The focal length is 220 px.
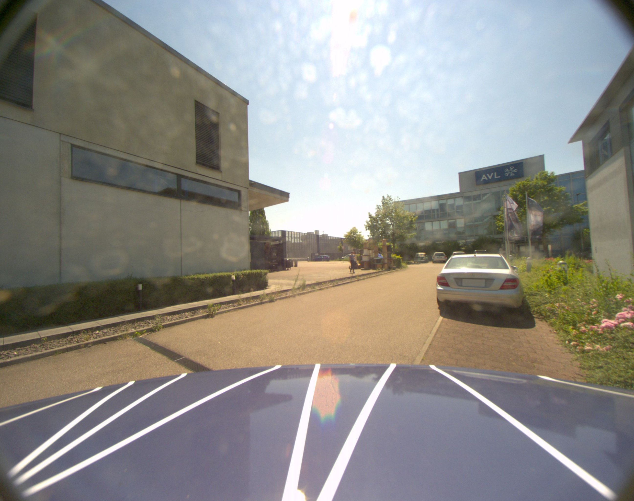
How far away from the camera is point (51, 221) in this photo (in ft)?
18.7

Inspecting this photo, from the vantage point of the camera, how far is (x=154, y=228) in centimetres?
753

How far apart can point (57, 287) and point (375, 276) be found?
14945 millimetres

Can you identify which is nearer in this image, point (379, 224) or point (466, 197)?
point (379, 224)

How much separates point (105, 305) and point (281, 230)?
58537 mm

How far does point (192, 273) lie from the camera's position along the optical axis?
846 centimetres

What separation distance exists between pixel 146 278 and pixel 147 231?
5.04 ft

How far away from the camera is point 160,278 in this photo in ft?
25.0

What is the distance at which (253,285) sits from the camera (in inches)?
364

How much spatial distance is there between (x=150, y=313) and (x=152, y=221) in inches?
121

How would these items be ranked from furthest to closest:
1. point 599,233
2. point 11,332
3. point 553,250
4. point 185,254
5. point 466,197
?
1. point 466,197
2. point 553,250
3. point 599,233
4. point 185,254
5. point 11,332

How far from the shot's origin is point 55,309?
16.0ft

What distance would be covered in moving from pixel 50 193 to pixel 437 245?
130 feet

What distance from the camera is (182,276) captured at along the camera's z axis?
8166 mm

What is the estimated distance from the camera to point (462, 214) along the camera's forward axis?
121 feet

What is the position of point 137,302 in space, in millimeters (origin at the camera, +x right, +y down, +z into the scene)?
(-4933, 1345, 6066)

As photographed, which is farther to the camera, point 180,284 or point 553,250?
point 553,250

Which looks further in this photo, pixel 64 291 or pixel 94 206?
pixel 94 206

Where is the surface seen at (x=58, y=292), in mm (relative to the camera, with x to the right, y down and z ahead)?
(-5773, 887, 4952)

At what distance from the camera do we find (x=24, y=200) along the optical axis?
5.35 m

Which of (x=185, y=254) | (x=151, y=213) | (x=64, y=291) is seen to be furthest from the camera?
(x=185, y=254)

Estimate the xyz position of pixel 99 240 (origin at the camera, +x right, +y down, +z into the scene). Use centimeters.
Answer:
(-630, -36, 640)

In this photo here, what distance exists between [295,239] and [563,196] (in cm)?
5482
